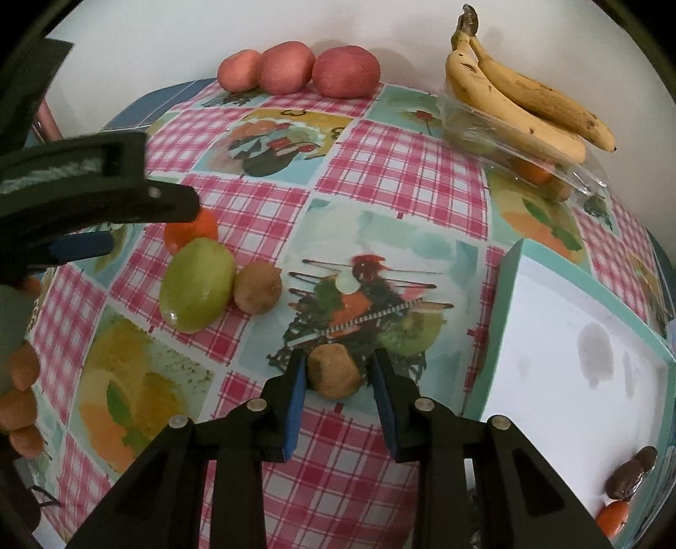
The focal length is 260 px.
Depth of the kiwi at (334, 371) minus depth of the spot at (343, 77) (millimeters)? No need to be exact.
-107

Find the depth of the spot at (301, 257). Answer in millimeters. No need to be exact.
154

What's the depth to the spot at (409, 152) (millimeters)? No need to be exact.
194

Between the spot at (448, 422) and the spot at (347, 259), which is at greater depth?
spot at (347, 259)

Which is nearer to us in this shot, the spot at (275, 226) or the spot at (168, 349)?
spot at (168, 349)

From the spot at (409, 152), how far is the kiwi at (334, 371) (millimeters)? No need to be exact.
187

